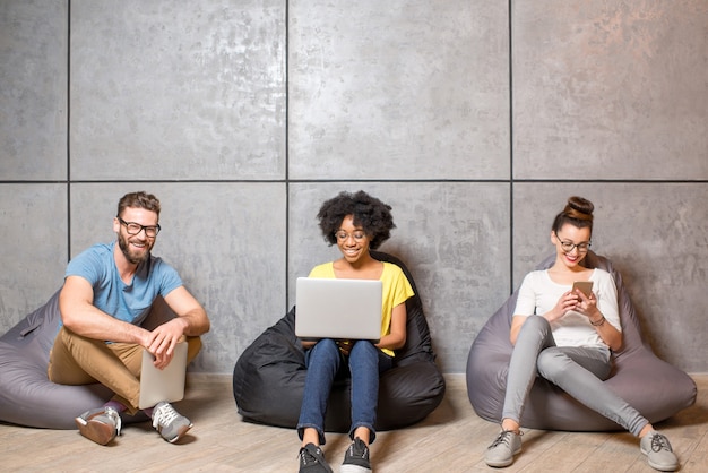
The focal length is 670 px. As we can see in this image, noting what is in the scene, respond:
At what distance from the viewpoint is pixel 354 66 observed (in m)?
4.00

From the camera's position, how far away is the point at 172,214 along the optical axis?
4066mm

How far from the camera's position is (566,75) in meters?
3.96

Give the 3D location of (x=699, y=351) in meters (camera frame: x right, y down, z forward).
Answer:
(2.05, 0.68, 3.98)

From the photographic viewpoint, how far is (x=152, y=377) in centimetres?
278

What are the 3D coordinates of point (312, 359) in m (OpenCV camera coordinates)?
(-0.17, 0.51, 2.79)

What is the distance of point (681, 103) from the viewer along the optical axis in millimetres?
3951

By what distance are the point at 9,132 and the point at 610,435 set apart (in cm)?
375

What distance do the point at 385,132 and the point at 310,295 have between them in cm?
155

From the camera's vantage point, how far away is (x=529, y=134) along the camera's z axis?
397 centimetres

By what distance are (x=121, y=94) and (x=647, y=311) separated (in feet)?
11.2

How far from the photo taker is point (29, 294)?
13.5ft

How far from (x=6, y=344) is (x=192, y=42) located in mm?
1998

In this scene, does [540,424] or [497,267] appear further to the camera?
[497,267]

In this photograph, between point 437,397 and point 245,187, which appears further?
point 245,187

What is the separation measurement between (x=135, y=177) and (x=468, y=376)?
2.29 meters

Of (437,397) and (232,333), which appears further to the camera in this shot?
(232,333)

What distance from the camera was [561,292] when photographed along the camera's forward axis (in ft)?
10.0

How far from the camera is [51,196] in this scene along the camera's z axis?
4.10 m

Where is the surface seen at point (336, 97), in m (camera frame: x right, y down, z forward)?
(-0.10, -0.83, 4.01)

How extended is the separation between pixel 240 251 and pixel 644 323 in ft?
8.04
